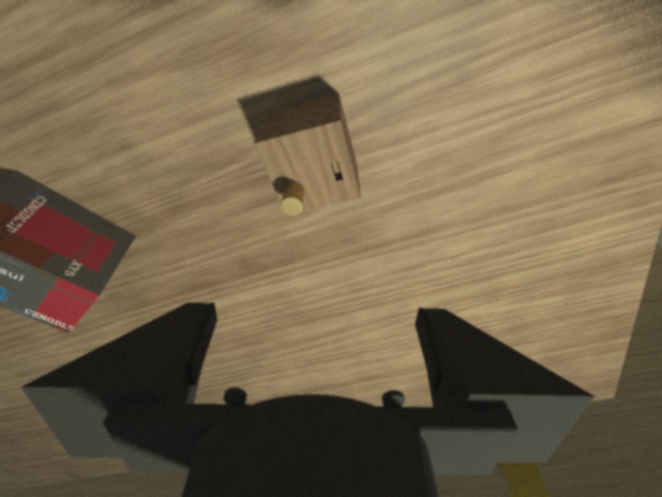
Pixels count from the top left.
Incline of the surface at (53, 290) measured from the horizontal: 0 degrees
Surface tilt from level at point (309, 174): 0 degrees
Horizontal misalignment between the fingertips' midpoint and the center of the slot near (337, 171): 3.7 centimeters
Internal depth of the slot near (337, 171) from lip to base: 0.9 centimeters
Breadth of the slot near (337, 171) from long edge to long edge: 0.6 centimeters
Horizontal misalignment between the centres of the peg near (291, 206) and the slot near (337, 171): 3.7 centimeters
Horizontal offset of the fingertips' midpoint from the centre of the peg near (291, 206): 5.7 centimeters
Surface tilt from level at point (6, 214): 90 degrees
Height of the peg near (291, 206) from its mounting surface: 2.2 centimeters
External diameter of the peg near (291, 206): 1.6 centimeters
